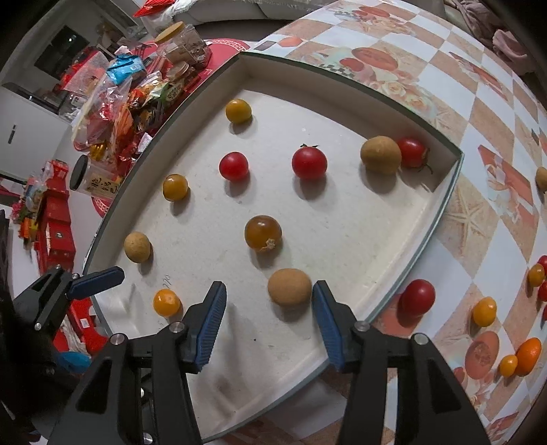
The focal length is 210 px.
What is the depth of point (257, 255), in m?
0.142
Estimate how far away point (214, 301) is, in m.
0.100
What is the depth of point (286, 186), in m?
0.145
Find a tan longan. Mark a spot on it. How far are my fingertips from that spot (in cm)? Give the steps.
Where the fingertips would meet: pixel (270, 291), depth ≈ 12.9 cm
Tan longan: pixel (290, 287), depth ≈ 11.3 cm
Forward = object depth - fingertip depth = 11.3 - 12.9 = -1.6 cm
Right of the fingertips ≈ 1.1 cm
Down from the fingertips ≈ -0.7 cm
Straight-line distance = sqrt(forward^2 + right^2 + down^2) = sqrt((-1.6)^2 + 1.1^2 + (-0.7)^2) = 2.1 cm
